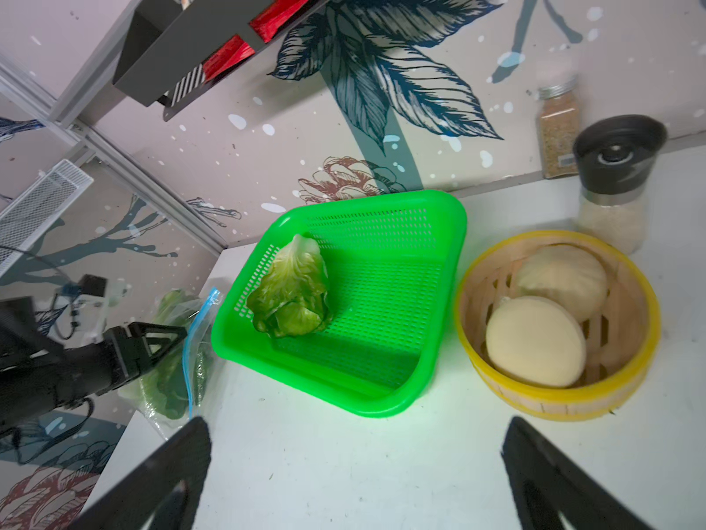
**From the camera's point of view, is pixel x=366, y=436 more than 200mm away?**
yes

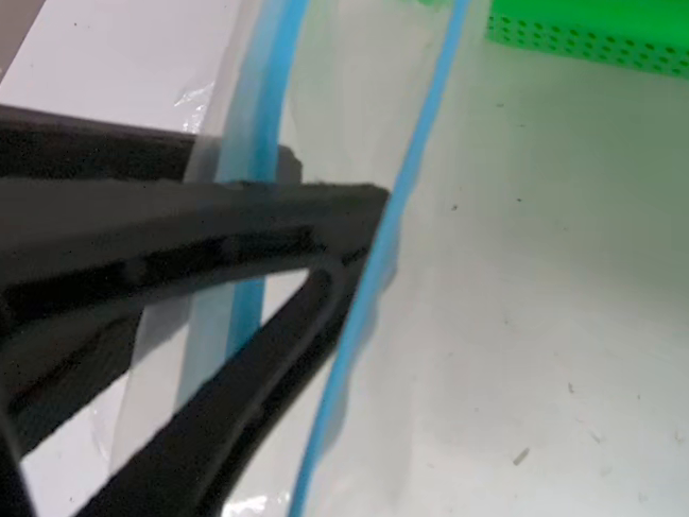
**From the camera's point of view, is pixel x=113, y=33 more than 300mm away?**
yes

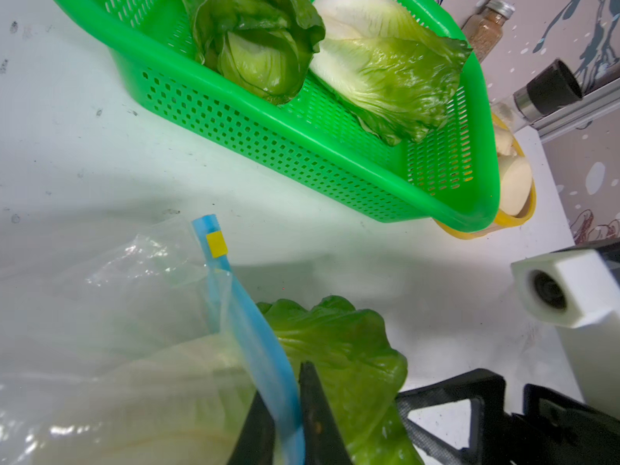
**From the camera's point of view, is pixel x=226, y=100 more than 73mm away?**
yes

